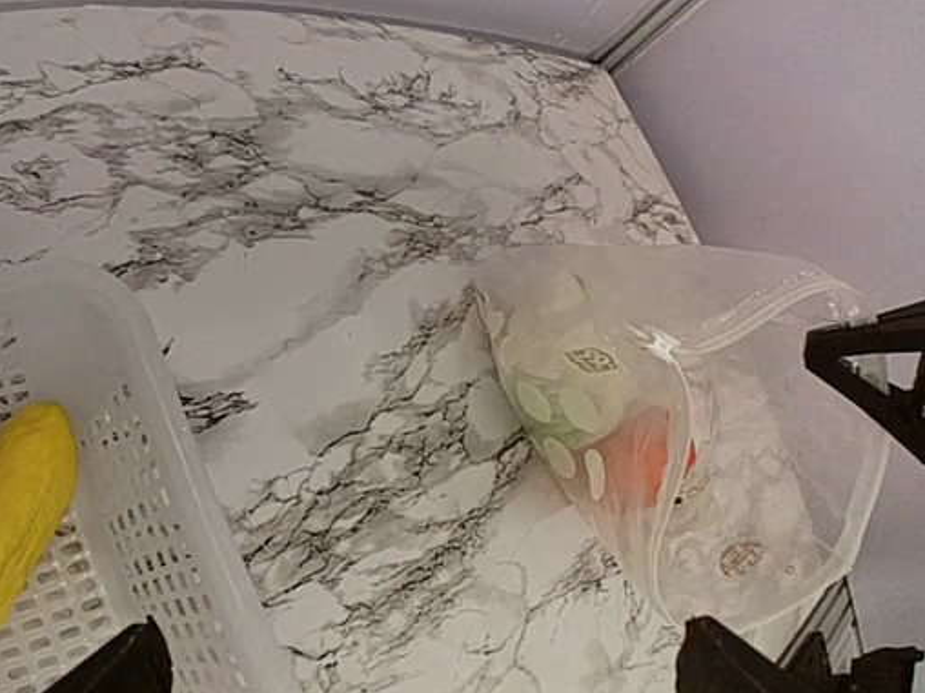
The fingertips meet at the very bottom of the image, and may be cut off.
<question>Along the approach vector, what's the offset from the TCP to the basket @ (168, 497)? (Unit: mm) Return JSON.</question>
<answer>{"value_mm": 101}</answer>
<question>How far is the basket @ (168, 497) laterally from where the fingertips are? (Unit: mm) Return JSON. Use signs: + is left.</question>
<answer>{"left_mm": 90}</answer>
